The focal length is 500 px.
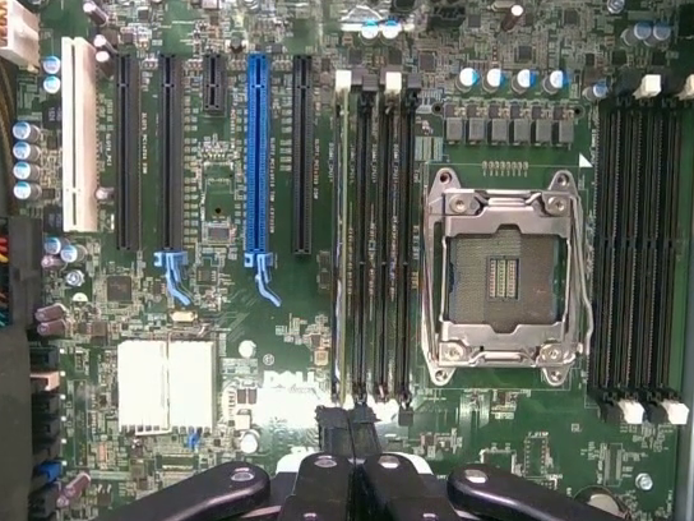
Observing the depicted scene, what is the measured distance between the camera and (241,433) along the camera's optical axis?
240 mm

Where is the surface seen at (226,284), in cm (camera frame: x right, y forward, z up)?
(-5.7, 23.7, -1.1)

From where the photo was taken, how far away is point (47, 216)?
22.8cm

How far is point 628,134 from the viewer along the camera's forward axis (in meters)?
0.24

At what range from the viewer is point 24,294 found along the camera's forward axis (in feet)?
0.71

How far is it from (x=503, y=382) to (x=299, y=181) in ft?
0.45

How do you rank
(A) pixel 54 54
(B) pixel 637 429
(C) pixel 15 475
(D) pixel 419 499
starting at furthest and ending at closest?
(B) pixel 637 429 > (A) pixel 54 54 > (C) pixel 15 475 > (D) pixel 419 499

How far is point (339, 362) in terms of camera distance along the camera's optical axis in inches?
9.39

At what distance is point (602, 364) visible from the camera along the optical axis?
0.24 meters

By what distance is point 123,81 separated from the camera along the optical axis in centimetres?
22.4

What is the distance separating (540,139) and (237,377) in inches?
7.08

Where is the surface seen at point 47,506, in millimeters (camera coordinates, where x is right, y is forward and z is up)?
(-141, 228, -116)

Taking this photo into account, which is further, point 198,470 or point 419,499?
point 198,470

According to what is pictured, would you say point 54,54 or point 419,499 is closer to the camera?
point 419,499

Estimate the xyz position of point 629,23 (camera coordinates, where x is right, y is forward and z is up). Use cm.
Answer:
(13.3, 24.1, 11.1)

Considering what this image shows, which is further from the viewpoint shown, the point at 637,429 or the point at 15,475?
the point at 637,429

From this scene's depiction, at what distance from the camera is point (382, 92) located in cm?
23.2

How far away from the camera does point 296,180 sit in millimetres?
234

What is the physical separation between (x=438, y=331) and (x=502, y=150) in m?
0.09

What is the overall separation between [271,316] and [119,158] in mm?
100

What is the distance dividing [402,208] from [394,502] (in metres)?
0.16

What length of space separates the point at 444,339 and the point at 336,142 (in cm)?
10.5

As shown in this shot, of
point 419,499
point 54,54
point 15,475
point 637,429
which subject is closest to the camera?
point 419,499
